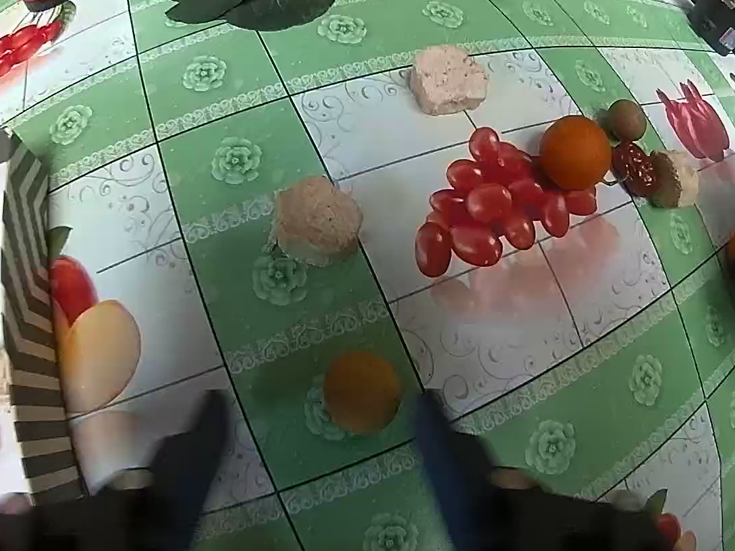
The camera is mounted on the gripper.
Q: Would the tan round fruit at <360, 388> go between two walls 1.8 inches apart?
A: yes
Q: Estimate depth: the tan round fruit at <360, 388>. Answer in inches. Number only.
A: 4.6
